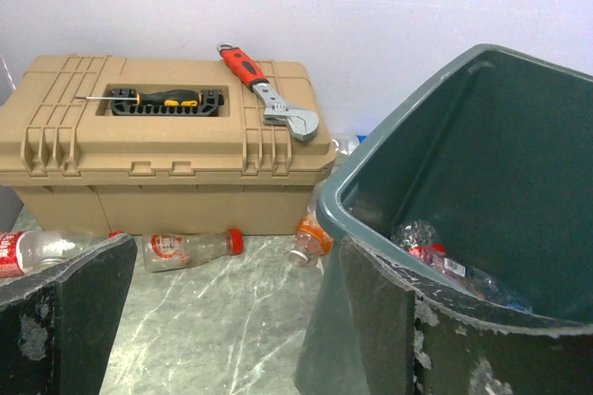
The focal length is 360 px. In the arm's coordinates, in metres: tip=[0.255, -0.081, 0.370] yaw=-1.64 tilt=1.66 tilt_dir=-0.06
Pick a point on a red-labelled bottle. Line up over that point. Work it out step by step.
Red-labelled bottle: pixel (173, 251)
Going straight down, the gripper lands at: (224, 368)
Offset right in the image ≈ -0.080 m
Offset up in the image ≈ 0.208 m
Image right, in the arm's axes = (cos(yaw), sin(yaw)) = (cos(-1.64), sin(-1.64)) = (-0.069, -0.998)
Image up, in the arm's axes = (-sin(yaw), cos(yaw)) = (0.998, -0.069)
Move = offset right * image right + offset up * image up = -0.080 * (-0.069, -0.998) + 0.208 * (0.998, -0.069) = (0.213, 0.065) m
New position = tip + move = (0.255, -0.081) + (0.213, 0.065) = (0.468, -0.016) m
Length of the move = sqrt(0.213^2 + 0.065^2) = 0.223 m
Lined up before the move (within 0.02 m)? 0.223 >= 0.02, so no
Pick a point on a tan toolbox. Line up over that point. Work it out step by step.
Tan toolbox: pixel (137, 174)
Going straight down, the gripper lands at: (224, 368)
Offset right in the image ≈ -0.120 m
Offset up in the image ≈ 0.234 m
Image right, in the arm's axes = (cos(yaw), sin(yaw)) = (cos(-1.64), sin(-1.64)) = (-0.069, -0.998)
Image up, in the arm's axes = (-sin(yaw), cos(yaw)) = (0.998, -0.069)
Move = offset right * image right + offset up * image up = -0.120 * (-0.069, -0.998) + 0.234 * (0.998, -0.069) = (0.242, 0.104) m
New position = tip + move = (0.255, -0.081) + (0.242, 0.104) = (0.497, 0.023) m
Length of the move = sqrt(0.242^2 + 0.104^2) = 0.263 m
Lined up before the move (within 0.02 m)? 0.263 >= 0.02, so no
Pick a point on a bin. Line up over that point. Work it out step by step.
Bin: pixel (478, 160)
Going straight down, the gripper lands at: (224, 368)
Offset right in the image ≈ 0.276 m
Offset up in the image ≈ 0.226 m
Image right, in the arm's axes = (cos(yaw), sin(yaw)) = (cos(-1.64), sin(-1.64)) = (-0.069, -0.998)
Image up, in the arm's axes = (-sin(yaw), cos(yaw)) = (0.998, -0.069)
Move = offset right * image right + offset up * image up = 0.276 * (-0.069, -0.998) + 0.226 * (0.998, -0.069) = (0.207, -0.291) m
New position = tip + move = (0.255, -0.081) + (0.207, -0.291) = (0.462, -0.372) m
Length of the move = sqrt(0.207^2 + (-0.291)^2) = 0.357 m
Lined up before the move (within 0.02 m)? 0.357 >= 0.02, so no
